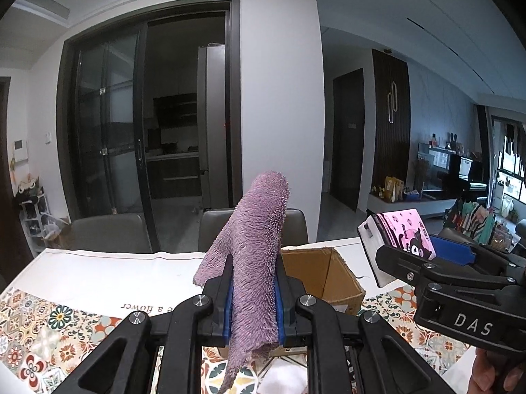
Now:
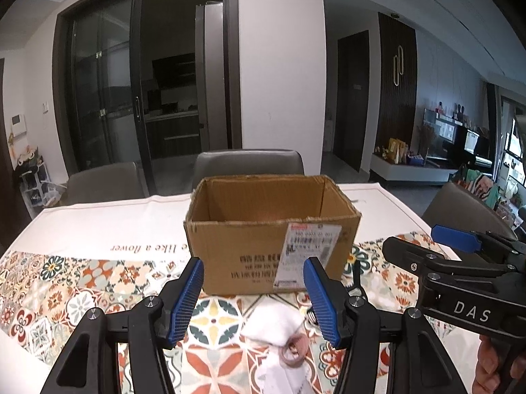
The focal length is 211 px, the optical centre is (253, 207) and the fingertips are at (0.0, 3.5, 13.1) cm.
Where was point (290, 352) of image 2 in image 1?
out of view
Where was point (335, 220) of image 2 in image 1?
[342, 301]
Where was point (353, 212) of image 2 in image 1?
[359, 290]
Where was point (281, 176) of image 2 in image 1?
[290, 248]
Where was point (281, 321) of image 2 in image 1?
[292, 379]
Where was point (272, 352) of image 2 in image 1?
out of view
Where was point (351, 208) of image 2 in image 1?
[356, 284]
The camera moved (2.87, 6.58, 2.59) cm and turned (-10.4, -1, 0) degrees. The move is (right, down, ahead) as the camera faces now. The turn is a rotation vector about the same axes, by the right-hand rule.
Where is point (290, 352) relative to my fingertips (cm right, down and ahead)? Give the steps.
Match in image 1: out of view, so can't triangulate
Estimated depth ≈ 23.5 cm
Right of the camera ≈ 5.0 cm
Down from the camera ≈ 19.8 cm
Offset = (right, down, depth) - fingertips = (5.0, 19.8, 23.5) - (0.0, 3.5, 13.1) = (5.0, 16.3, 10.4) cm
Between the fingers? no
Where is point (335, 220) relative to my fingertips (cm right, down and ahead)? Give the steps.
Match in image 1: (342, 301)
Lens distortion: too large to triangulate
Estimated depth ≈ 25.0 cm
Right of the camera ≈ 10.2 cm
Down from the camera ≈ 1.6 cm
Offset = (right, down, depth) - fingertips = (10.2, 1.6, 25.0) - (0.0, 3.5, 13.1) = (10.2, -1.9, 11.9) cm
Between the fingers? no
